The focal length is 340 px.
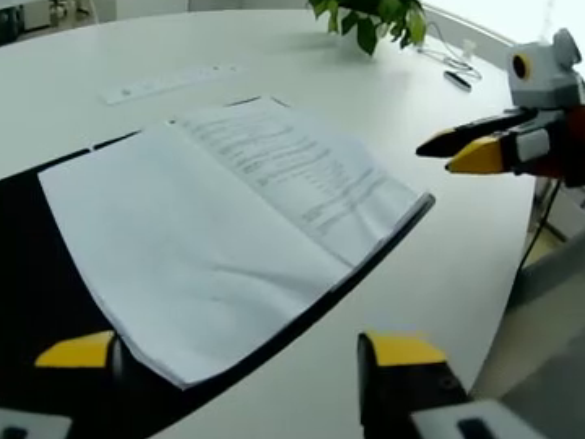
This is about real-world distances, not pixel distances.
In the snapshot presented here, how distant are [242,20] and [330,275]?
106.2 cm

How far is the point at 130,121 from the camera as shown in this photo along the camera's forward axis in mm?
423

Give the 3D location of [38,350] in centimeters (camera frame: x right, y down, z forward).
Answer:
(-17.6, 10.2, 18.5)

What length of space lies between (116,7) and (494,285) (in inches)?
115.67

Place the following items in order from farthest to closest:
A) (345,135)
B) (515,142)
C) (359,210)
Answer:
(345,135) > (359,210) > (515,142)

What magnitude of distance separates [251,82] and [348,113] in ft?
0.621

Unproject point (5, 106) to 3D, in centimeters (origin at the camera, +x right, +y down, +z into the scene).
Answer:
(-47.2, -17.8, 39.8)

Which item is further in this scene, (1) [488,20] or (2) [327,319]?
(1) [488,20]

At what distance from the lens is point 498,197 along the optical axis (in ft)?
1.535

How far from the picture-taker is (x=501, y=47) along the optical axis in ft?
6.002

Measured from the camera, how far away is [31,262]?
0.232 metres

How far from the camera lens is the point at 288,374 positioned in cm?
22.8

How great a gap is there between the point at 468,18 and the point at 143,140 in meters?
2.474

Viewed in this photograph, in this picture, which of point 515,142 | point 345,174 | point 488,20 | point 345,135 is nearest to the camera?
point 515,142

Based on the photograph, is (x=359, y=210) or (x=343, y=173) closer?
(x=359, y=210)

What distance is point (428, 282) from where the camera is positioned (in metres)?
0.319

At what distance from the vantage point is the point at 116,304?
231mm

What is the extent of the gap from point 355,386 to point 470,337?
12.8cm

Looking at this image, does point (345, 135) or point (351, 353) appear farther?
point (345, 135)

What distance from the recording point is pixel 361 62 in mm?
850

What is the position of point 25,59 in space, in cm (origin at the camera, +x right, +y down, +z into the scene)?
(-61.4, -36.4, 55.2)

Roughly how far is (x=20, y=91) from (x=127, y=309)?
1.675 ft

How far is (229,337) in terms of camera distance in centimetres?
23.5
